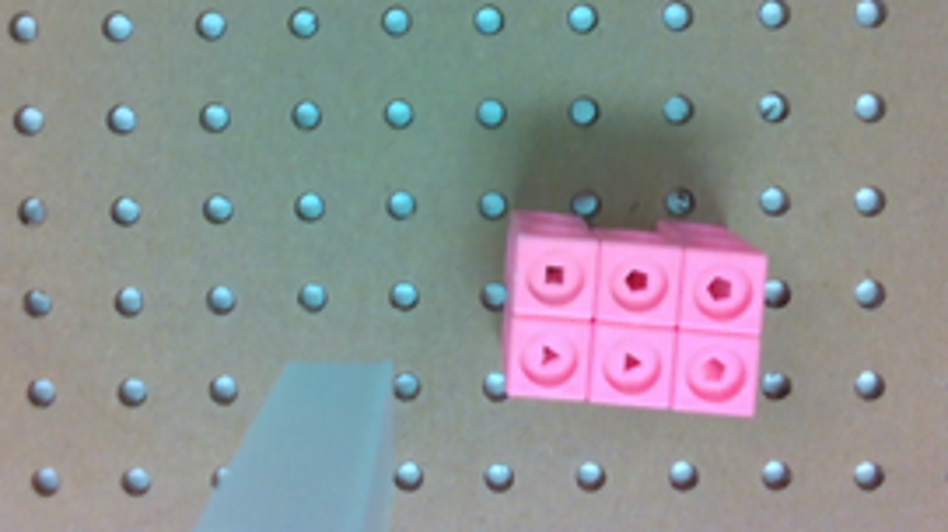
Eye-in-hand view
the pink block at (718, 365) width, estimated ... 2.0 cm
measured depth of the pink block at (718, 365) ... 25.9 cm
